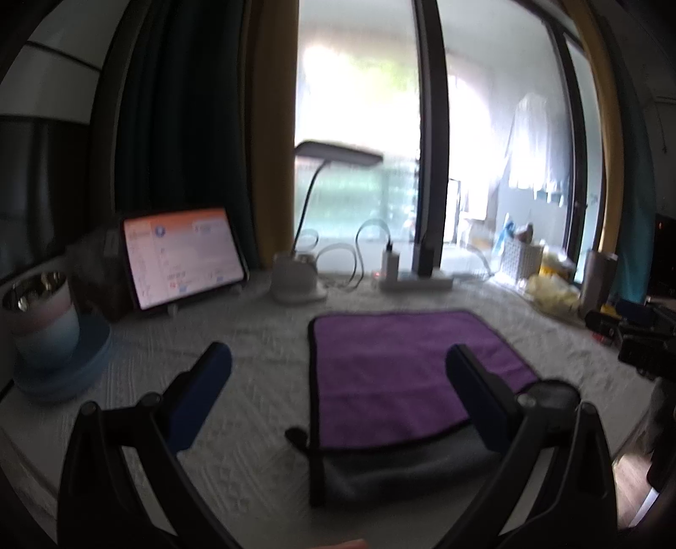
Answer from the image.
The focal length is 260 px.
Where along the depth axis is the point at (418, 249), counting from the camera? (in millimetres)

554 millimetres

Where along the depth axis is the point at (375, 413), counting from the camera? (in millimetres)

226 millimetres

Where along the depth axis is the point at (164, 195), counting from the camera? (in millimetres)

485 millimetres

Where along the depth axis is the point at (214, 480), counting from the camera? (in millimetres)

137 millimetres

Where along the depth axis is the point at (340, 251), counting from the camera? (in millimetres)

731 millimetres

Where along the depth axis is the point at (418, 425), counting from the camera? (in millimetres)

206 millimetres

